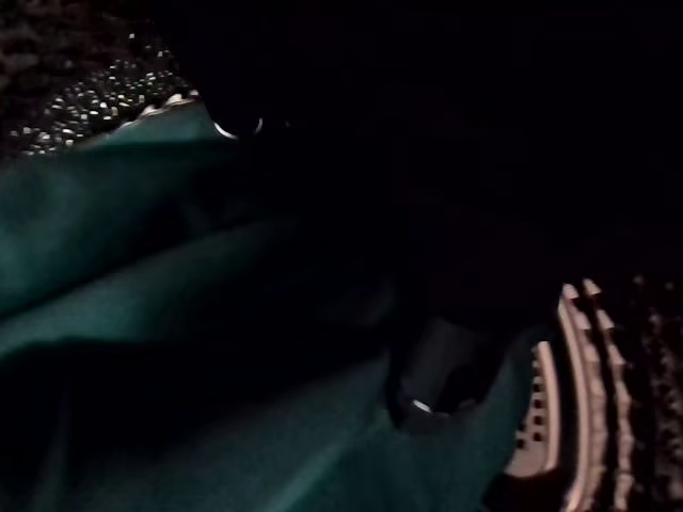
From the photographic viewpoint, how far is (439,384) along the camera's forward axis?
8.8cm

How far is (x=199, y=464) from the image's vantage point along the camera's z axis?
0.229ft

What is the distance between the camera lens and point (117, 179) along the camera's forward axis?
98 millimetres

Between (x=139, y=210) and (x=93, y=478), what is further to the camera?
(x=139, y=210)

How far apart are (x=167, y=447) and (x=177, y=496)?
1.1cm

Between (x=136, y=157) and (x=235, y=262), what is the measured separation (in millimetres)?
48

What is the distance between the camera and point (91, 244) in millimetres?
93

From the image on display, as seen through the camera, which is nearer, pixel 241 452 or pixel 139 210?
pixel 241 452

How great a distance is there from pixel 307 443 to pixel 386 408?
0.024 m

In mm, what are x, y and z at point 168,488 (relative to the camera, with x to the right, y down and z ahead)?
(-38, 47, 68)

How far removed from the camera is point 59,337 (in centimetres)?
8.1

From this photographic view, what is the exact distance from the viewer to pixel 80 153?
99 millimetres

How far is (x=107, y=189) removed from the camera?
0.097 metres

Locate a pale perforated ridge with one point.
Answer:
[550,416]

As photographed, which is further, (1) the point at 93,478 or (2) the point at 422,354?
(2) the point at 422,354

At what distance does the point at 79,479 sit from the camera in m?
0.065

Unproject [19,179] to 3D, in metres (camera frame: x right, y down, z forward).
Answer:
(-0.092, -0.024, 0.090)
